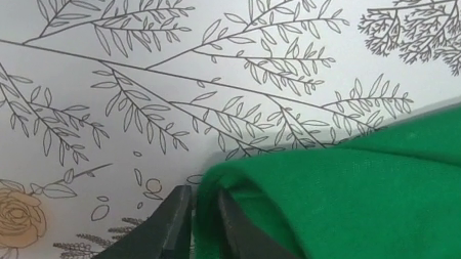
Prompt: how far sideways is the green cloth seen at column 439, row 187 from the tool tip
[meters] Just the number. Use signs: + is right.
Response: 0.09

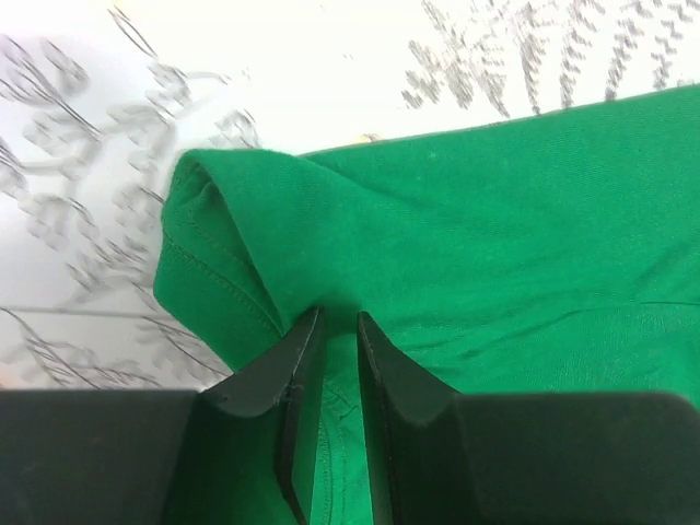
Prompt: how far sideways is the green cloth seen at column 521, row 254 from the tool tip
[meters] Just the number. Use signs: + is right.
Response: 0.07

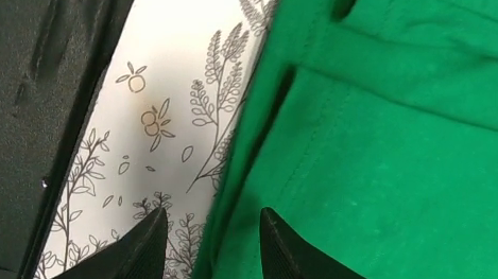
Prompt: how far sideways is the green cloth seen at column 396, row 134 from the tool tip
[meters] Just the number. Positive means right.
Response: 0.07

